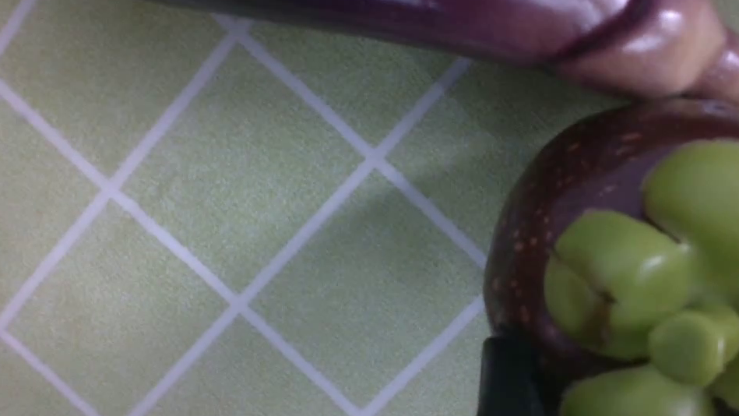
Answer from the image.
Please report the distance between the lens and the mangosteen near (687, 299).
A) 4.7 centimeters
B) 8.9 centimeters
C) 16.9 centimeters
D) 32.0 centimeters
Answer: B
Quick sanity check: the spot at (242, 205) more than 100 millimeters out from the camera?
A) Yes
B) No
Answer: A
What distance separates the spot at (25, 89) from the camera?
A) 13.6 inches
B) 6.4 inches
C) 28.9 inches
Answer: B
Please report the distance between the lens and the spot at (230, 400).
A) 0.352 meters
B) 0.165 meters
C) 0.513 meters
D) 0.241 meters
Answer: B
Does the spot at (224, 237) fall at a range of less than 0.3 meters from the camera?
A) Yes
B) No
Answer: A
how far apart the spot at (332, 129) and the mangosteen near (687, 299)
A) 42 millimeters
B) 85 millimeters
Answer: B
